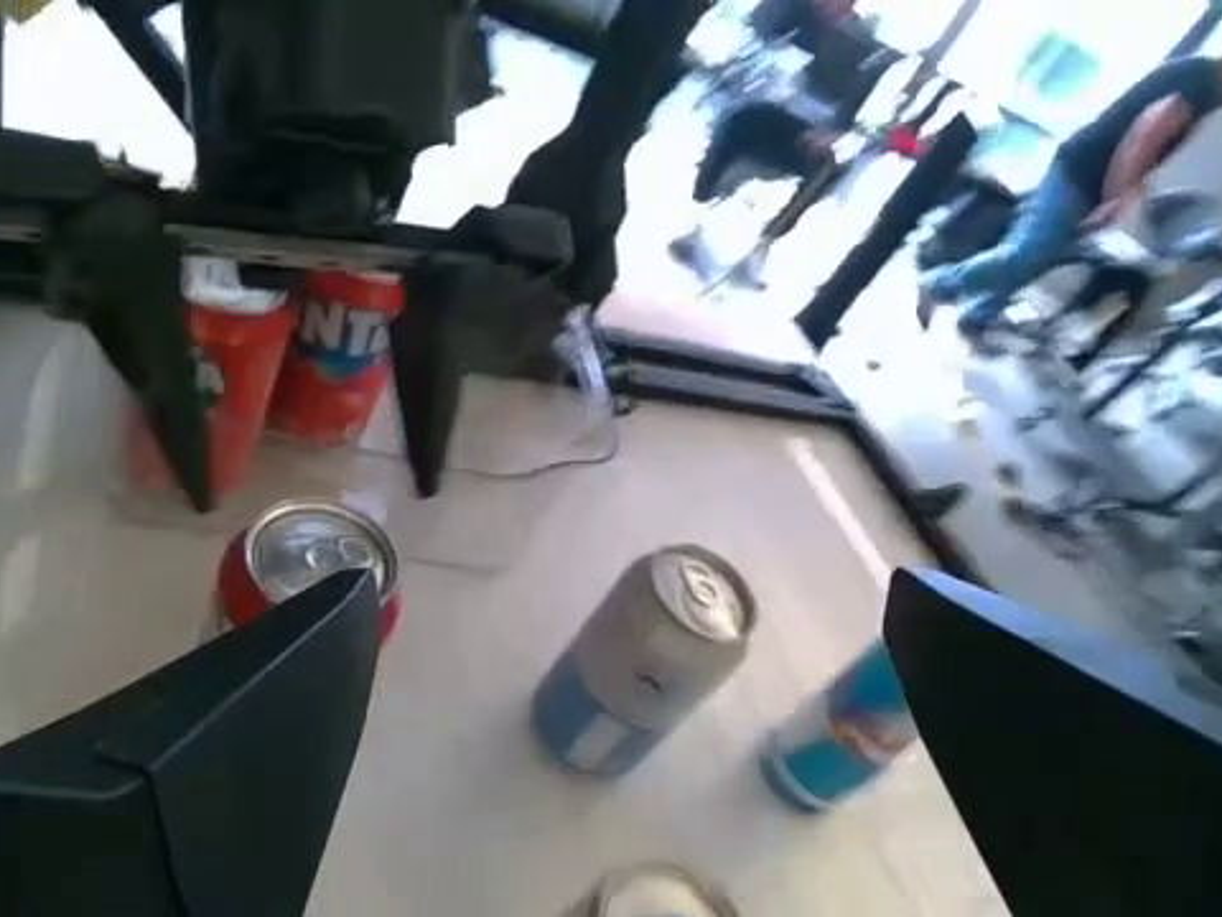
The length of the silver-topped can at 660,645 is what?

12 centimetres

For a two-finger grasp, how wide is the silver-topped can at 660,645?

6 centimetres

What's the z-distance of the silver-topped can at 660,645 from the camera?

34 centimetres

